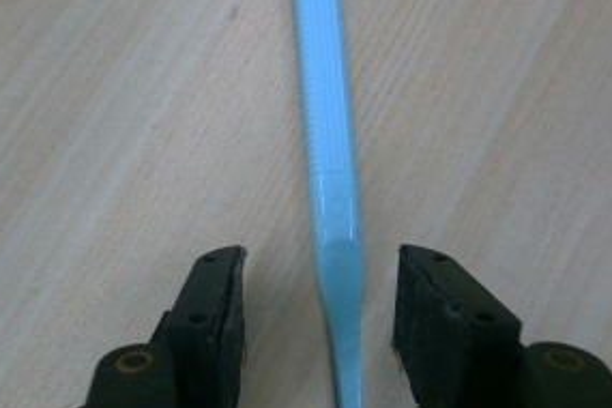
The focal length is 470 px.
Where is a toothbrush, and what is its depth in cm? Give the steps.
Position in the image: (338, 265)
Opposite edges: (314, 251), (361, 247)
Apparent size = √((361 - 314)² + (251 - 247)²) = 47 px
Physical size ≈ 1.2 cm
Depth = focal length · physical size / apparent size = 470 · 1.2 / 47 = 12.0 cm
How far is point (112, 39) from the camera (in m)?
0.126
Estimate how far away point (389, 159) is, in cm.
12.8
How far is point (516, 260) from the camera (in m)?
0.128
